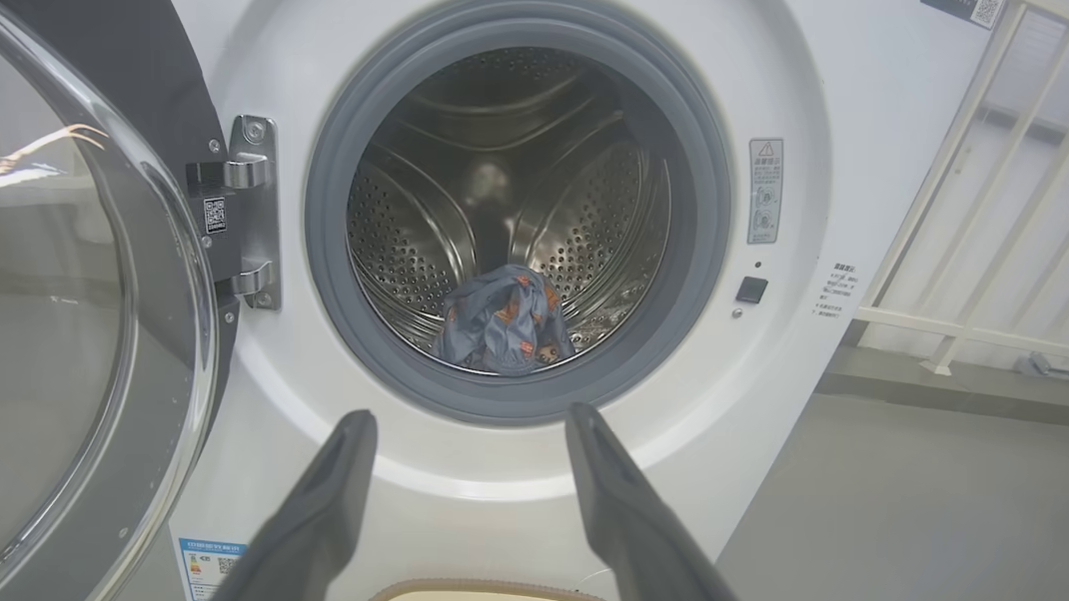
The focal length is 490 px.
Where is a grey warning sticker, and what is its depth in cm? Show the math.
Pixel: (764, 190)
Edges: (763, 243), (766, 139)
Span in pixels = √((766 - 763)² + (243 - 139)²) = 104 px
Actual span ≈ 7.8 cm
Distance = focal length × actual span / span in pixels = 490 × 7.8 / 104 = 36.8 cm
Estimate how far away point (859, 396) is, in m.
1.25
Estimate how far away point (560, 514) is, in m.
0.48
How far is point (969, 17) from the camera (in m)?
0.30
